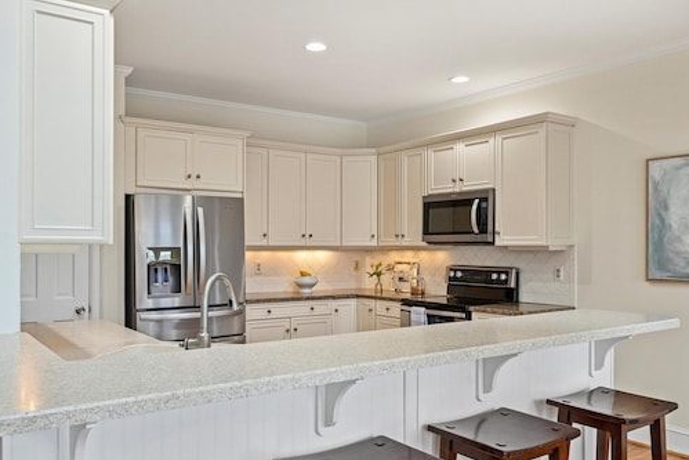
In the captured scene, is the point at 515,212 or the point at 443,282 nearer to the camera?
the point at 515,212

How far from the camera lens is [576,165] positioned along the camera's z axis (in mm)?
4437

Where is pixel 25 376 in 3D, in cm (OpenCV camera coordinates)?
(-75, 35, 135)

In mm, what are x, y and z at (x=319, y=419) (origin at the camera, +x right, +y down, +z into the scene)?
(-75, 573, 1756)

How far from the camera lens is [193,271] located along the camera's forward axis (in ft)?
14.3

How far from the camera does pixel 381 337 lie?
197 cm

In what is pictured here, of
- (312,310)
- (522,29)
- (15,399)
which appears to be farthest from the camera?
(312,310)

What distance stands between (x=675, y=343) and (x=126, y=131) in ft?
13.5

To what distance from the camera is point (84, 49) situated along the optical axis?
2.36 m

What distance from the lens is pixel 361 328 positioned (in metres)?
5.55

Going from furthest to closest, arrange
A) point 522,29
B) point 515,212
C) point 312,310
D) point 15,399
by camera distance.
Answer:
point 312,310
point 515,212
point 522,29
point 15,399

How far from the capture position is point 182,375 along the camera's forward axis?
1375 mm

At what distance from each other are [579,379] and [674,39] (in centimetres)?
244

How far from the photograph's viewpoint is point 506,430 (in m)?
1.98

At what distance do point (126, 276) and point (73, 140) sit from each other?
6.65ft

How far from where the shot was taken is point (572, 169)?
4435 millimetres

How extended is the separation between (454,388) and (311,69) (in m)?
2.95

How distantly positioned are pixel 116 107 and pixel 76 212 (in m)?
2.03

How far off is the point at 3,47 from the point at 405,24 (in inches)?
85.8

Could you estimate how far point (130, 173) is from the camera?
4387 millimetres

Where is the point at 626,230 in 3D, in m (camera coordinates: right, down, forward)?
(1.94, 0.00, 4.11)

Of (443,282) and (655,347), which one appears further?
(443,282)

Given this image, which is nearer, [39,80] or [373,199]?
[39,80]
